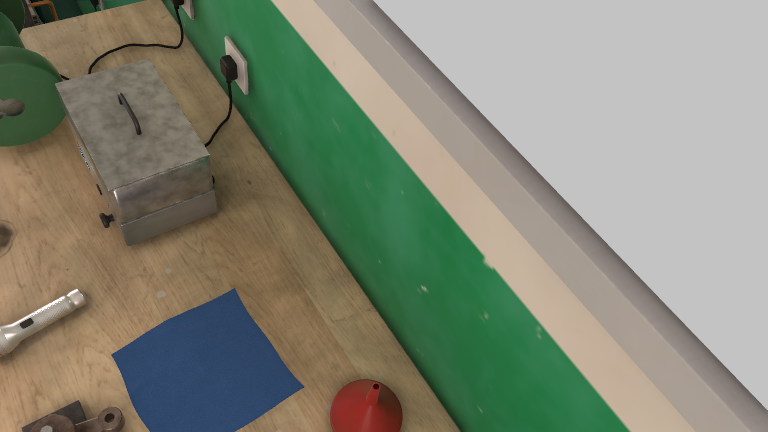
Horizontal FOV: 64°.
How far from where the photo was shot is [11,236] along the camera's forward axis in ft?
3.51

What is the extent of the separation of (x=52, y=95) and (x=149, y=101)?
0.19 m

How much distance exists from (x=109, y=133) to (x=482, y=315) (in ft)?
2.24

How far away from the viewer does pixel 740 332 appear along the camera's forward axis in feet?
1.50

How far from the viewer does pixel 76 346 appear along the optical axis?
97.1cm

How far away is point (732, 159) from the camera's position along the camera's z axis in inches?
16.18

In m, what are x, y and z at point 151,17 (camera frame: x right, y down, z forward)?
(-0.556, -0.475, 1.465)

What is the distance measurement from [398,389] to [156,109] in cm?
63.2

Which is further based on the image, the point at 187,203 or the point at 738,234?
the point at 187,203

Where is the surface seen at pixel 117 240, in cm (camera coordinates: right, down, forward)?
(-47.6, 4.4, 109.4)

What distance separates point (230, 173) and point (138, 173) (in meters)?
0.26

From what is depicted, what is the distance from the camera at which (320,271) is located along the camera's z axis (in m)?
1.11

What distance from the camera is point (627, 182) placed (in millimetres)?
494

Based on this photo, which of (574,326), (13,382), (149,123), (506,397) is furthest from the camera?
(149,123)

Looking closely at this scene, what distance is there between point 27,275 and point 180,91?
19.84 inches

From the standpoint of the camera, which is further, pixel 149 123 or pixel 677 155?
pixel 149 123

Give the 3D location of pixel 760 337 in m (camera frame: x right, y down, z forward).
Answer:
(0.274, 0.088, 0.445)

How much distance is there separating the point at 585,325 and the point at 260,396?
555 millimetres

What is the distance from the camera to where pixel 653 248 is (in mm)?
498

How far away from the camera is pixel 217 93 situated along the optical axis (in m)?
1.34

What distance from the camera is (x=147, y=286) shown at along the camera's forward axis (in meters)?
1.05

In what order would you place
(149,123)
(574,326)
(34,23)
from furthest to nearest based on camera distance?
(34,23)
(149,123)
(574,326)

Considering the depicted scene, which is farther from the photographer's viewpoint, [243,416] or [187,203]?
[187,203]
